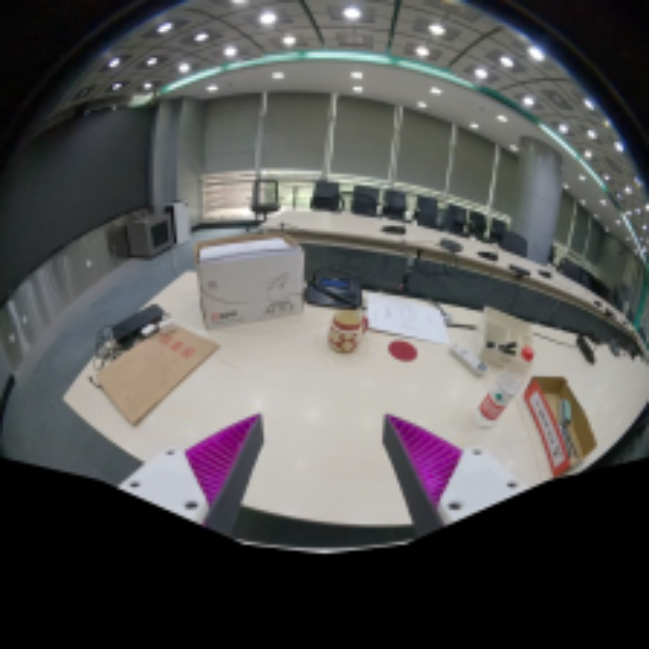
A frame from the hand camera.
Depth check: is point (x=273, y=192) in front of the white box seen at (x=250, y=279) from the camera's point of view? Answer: no
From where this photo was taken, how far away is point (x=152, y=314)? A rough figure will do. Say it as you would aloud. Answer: sixty-nine centimetres
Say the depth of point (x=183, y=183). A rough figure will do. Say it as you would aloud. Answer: three hundred fifty-five centimetres
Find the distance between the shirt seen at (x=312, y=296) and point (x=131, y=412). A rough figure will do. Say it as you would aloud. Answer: no shirt in view
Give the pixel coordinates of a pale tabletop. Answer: (x=291, y=392)
